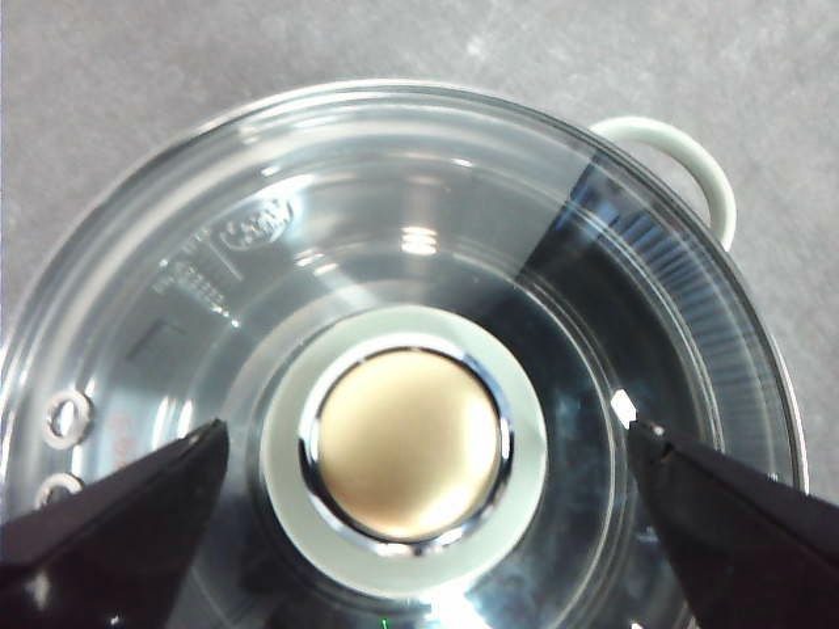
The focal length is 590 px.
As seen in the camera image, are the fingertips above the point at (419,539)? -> Yep.
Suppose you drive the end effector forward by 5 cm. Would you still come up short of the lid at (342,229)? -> yep
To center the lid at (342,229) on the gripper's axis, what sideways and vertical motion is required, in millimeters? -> Move 34 mm left and 22 mm up.
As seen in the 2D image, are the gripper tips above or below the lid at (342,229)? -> The gripper tips appear below the lid at (342,229) in the 2D image.
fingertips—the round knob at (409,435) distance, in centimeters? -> About 0.6 cm straight-line.
